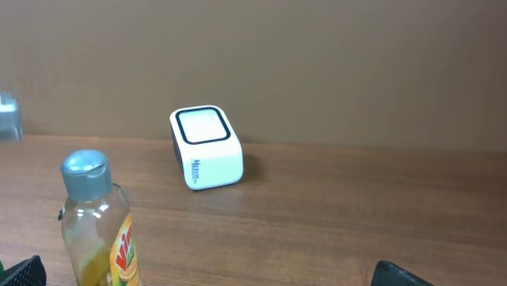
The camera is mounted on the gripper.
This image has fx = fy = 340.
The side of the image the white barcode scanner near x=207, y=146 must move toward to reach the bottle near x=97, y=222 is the left.
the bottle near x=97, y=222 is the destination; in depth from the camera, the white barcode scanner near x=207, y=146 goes closer
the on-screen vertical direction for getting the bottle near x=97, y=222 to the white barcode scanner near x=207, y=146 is up
